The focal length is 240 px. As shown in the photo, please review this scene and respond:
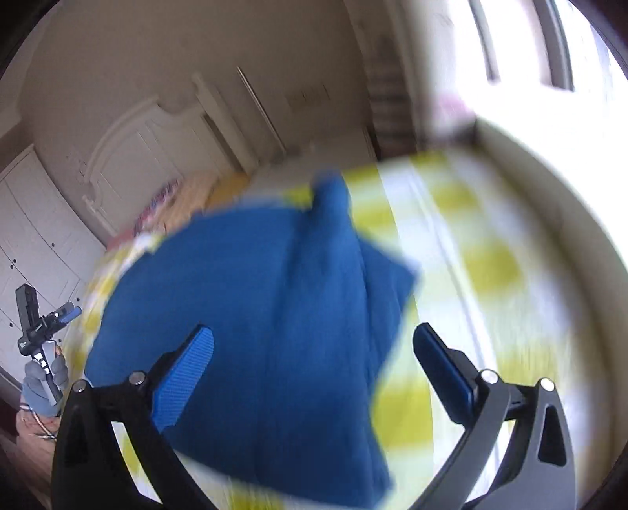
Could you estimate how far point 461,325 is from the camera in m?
0.167

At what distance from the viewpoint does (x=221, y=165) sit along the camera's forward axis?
1.106 metres

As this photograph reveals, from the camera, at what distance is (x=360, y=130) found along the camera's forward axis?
2.988 feet

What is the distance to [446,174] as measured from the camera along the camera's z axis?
0.293 m

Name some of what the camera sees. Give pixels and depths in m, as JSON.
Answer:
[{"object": "white headboard", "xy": [128, 157], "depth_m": 1.054}, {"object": "cover", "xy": [482, 275], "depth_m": 0.184}]

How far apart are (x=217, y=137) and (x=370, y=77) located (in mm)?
765

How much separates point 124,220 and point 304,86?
5.378ft

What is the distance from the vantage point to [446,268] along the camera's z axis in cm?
20.8

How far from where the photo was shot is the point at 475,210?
0.767 ft

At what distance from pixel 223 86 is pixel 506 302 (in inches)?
47.03

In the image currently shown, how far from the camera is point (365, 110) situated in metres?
0.874

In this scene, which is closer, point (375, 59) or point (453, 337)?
point (453, 337)

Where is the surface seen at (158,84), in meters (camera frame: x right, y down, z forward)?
(-0.773, -0.878, 0.772)

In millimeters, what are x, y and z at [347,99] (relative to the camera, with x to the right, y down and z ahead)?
(145, -680, 848)

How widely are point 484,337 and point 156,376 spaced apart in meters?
0.212

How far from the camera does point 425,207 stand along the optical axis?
0.271m

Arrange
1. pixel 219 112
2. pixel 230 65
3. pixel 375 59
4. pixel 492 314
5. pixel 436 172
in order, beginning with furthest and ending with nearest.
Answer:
1. pixel 219 112
2. pixel 230 65
3. pixel 375 59
4. pixel 436 172
5. pixel 492 314

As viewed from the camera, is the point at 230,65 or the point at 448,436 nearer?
the point at 448,436
